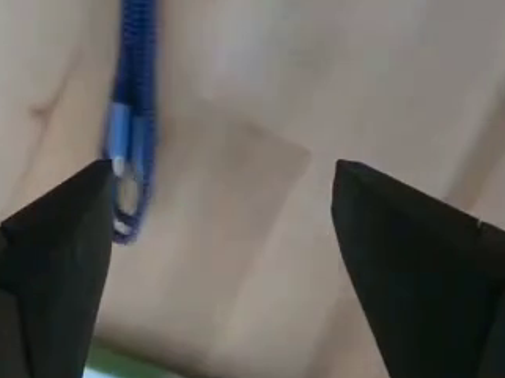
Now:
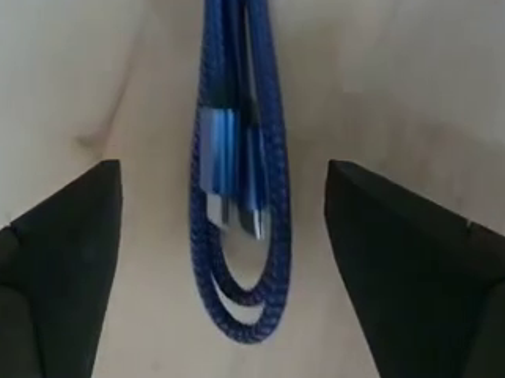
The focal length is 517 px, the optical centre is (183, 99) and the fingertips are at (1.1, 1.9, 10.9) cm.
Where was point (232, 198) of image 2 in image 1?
[125, 159]
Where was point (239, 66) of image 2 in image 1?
[136, 78]
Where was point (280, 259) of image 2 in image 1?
[144, 196]
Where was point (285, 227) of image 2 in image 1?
[147, 177]
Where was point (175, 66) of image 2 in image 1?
[98, 70]
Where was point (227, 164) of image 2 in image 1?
[122, 137]
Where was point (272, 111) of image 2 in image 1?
[151, 107]
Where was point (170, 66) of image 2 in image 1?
[95, 70]
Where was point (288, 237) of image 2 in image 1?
[148, 183]
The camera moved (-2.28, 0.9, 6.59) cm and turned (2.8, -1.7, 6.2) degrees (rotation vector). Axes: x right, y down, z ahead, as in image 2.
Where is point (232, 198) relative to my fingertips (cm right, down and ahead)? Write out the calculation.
Same point in image 1: (125, 159)
Lens distortion: small
Corrected for the turn = (125, 159) rotated by (-2.8, 1.7, -6.2) degrees = (148, 190)
Disparity in x = 148 - 232 = -84 px
Pixels from centre = 148 - 183 = -35 px
Depth = (focal length * move right - pixels from centre * move ahead) / disparity = (517 * (-2.28) - (-35) * 6.59) / (-84) = (-1178.76 - (-230.65)) / (-84) = -948.11 / (-84) = 11.3 cm
Right of the camera = (x - centre x) * depth / focal length = (232 - 183) * 11.3 / 517 = 1.1 cm
Down from the camera = (y - centre y) * depth / focal length = (198 - 99) * 11.3 / 517 = 2.2 cm
Offset = (right, down, depth) - fingertips = (1.1, 2.2, 11.3) - (1.1, 1.9, 10.9) = (0.0, 0.3, 0.4) cm
Would closing now pinch that exact spot? yes
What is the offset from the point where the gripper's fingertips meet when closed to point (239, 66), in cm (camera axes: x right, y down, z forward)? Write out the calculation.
Same point in image 1: (136, 78)
Lens distortion: small
Corrected for the turn = (136, 78) rotated by (-2.8, 1.7, -6.2) degrees = (151, 108)
Disparity in x = 151 - 239 = -88 px
Pixels from centre = 151 - 183 = -32 px
Depth = (focal length * move right - pixels from centre * move ahead) / disparity = (517 * (-2.28) - (-32) * 6.59) / (-88) = (-1178.76 - (-210.88)) / (-88) = -967.88 / (-88) = 11.0 cm
Right of the camera = (x - centre x) * depth / focal length = (239 - 183) * 11.0 / 517 = 1.2 cm
Down from the camera = (y - centre y) * depth / focal length = (66 - 99) * 11.0 / 517 = -0.7 cm
Offset = (right, down, depth) - fingertips = (1.2, -0.7, 11.0) - (1.1, 1.9, 10.9) = (0.1, -2.6, 0.1) cm
Would closing now pinch that exact spot? no
